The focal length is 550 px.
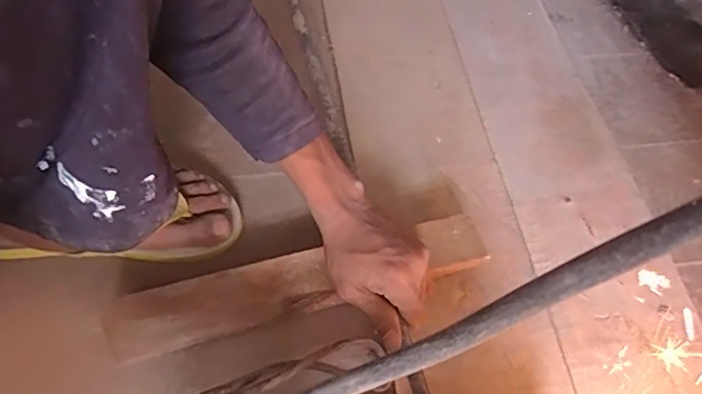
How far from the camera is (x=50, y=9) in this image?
22.2 cm

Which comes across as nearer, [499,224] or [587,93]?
[499,224]

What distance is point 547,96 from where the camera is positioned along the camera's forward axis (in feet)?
2.141

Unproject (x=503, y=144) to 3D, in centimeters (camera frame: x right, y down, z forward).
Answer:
(16.9, -5.8, 60.6)

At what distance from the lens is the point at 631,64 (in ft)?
2.312

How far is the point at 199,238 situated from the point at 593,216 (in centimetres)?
39.1

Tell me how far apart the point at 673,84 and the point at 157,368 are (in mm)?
677

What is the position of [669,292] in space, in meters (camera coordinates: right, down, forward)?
(0.306, 0.092, 0.526)

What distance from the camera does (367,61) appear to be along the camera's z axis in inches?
26.21

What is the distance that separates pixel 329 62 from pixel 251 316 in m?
0.338

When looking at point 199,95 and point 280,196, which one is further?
point 280,196

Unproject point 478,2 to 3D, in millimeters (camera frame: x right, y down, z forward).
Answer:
(174, -266, 751)

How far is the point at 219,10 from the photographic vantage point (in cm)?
38.3

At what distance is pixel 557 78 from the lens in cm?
67.2

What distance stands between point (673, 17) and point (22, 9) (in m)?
0.683

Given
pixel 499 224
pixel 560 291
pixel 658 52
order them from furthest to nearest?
pixel 658 52, pixel 499 224, pixel 560 291

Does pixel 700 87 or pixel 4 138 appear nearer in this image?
pixel 4 138

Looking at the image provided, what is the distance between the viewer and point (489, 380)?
1.523 feet

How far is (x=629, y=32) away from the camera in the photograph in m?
0.735

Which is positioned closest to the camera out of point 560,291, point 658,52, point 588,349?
point 560,291

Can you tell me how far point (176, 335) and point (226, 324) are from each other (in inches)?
1.62

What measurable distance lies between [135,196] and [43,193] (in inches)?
2.80

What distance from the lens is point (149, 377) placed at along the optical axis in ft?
1.521
